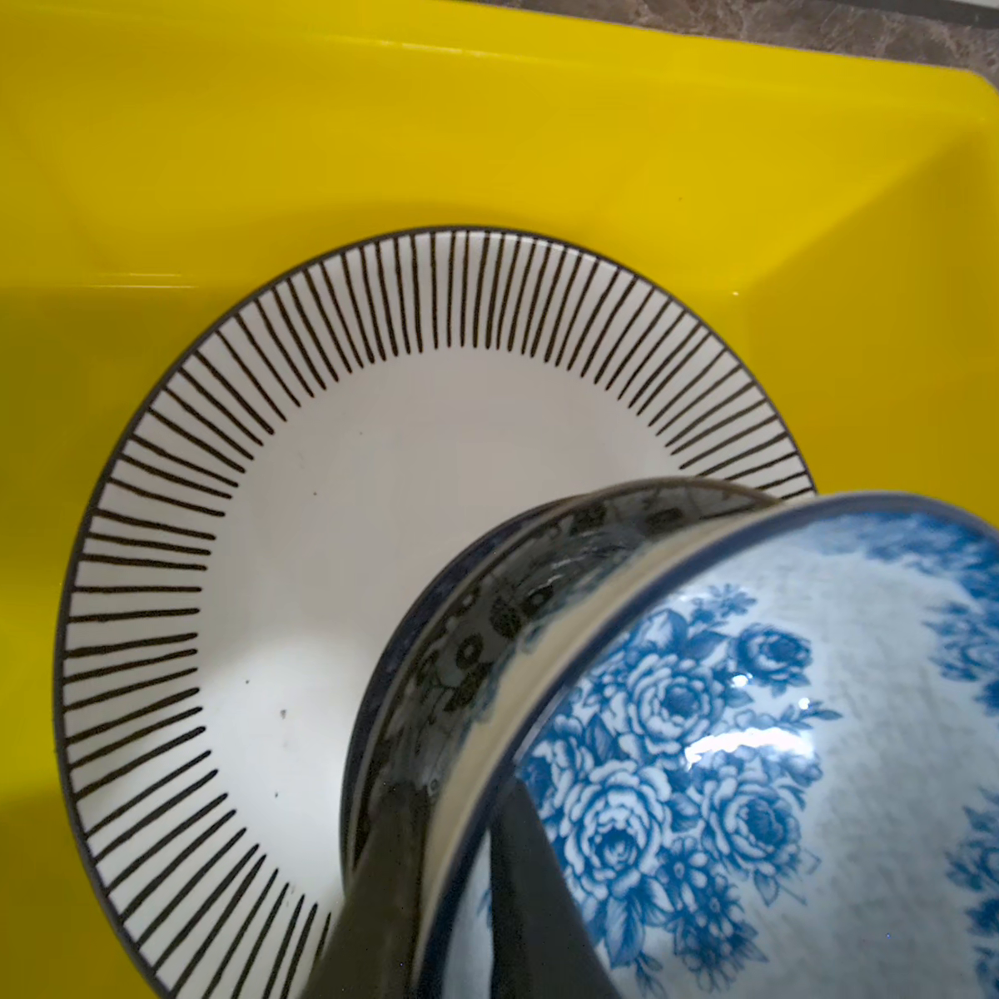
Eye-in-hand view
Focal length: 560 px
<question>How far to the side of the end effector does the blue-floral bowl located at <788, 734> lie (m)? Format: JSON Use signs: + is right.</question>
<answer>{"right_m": 0.074}</answer>
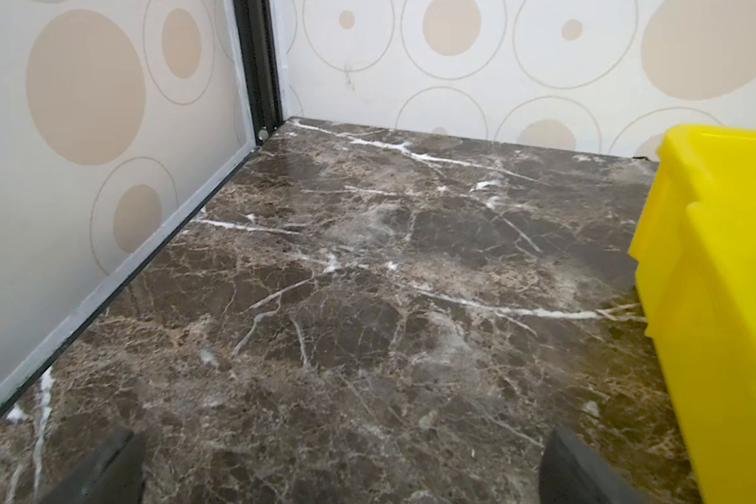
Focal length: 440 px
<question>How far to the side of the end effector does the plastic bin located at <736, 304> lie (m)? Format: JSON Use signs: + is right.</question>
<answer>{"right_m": 0.134}</answer>
